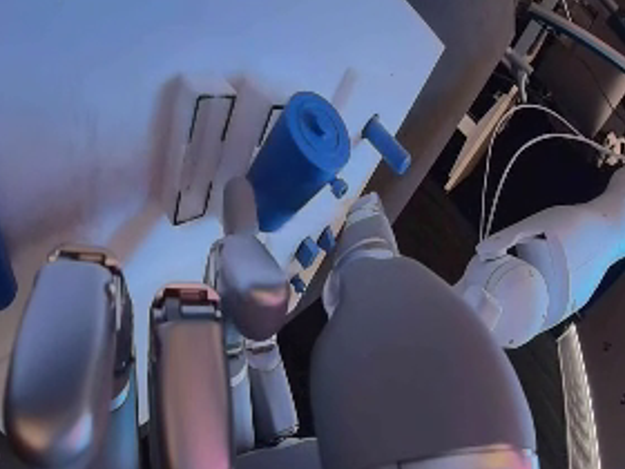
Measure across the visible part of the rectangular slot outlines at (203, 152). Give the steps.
Real size: about 5.4 cm
Endpoints: (187, 222), (217, 93)
Size in pixels = sqrt((217 - 187)^2 + (222 - 93)^2) = 132 px
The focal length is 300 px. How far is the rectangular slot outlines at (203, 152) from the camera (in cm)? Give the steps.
Depth = focal length * real size / size in pixels = 300 * 5.4 / 132 = 12.3 cm
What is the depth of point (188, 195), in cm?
12.8
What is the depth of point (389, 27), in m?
0.175
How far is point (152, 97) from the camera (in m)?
0.095
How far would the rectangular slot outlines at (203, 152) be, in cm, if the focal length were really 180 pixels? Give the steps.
Depth = focal length * real size / size in pixels = 180 * 5.4 / 132 = 7.4 cm
